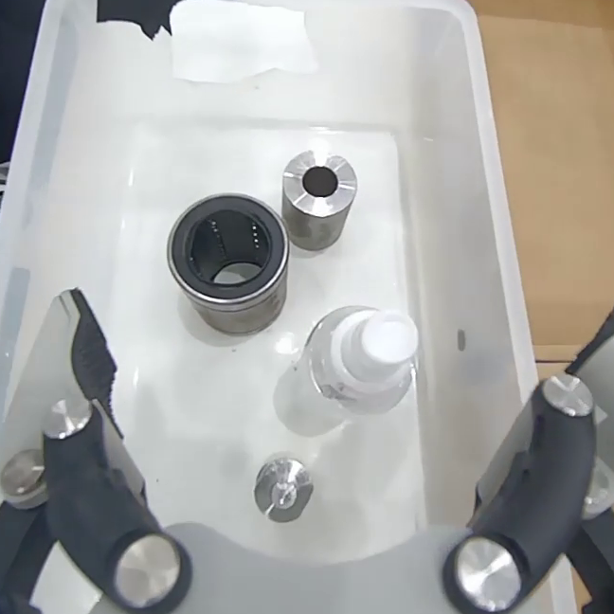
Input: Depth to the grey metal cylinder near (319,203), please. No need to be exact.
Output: 22 cm
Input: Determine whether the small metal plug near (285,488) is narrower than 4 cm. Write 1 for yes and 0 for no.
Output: 1
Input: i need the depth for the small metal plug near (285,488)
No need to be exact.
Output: 18 cm
